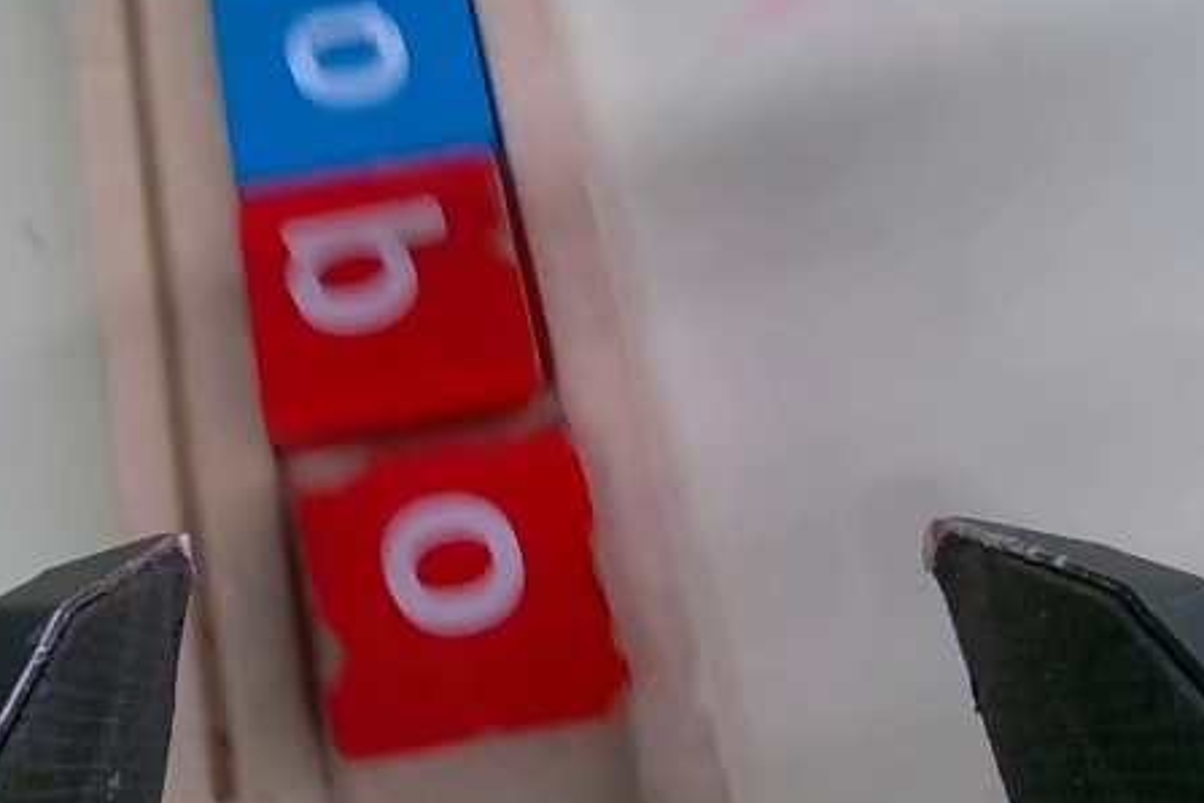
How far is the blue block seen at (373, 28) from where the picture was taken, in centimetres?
13.0 cm
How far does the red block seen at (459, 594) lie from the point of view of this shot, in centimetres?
11.1 cm
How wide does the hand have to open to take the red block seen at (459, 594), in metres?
0.029 m
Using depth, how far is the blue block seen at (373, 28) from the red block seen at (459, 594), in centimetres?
7.1 cm
